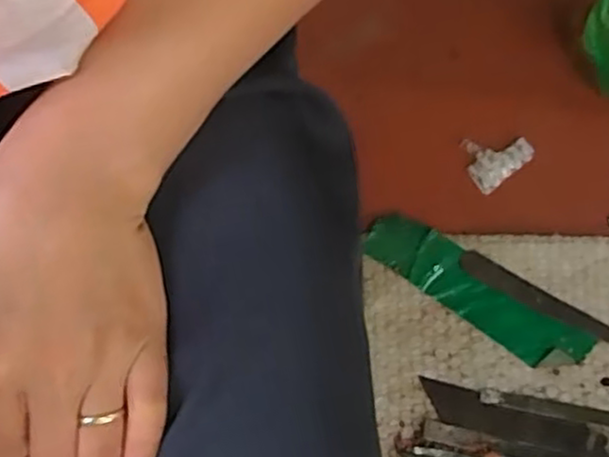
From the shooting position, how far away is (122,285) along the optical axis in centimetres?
26.1

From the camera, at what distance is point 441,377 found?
1.599ft

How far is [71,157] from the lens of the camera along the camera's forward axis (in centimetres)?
25.8

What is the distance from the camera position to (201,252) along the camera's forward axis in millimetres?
281

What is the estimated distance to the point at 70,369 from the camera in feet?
0.82

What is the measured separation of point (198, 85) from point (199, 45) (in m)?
0.01

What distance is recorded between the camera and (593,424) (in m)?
0.48

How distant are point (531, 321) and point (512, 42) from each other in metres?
0.23

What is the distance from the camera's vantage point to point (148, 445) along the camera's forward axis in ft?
0.86

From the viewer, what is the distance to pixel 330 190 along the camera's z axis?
1.096ft

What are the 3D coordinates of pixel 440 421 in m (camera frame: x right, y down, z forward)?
(0.091, 0.130, 0.474)

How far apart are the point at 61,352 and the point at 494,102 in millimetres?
422

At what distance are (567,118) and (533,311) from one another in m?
0.17

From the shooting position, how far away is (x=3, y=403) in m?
0.24

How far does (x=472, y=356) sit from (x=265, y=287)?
0.26m

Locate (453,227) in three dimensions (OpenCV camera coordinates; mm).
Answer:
(108, 1, 533)

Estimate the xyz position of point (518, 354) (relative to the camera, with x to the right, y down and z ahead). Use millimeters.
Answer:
(148, 89, 496)
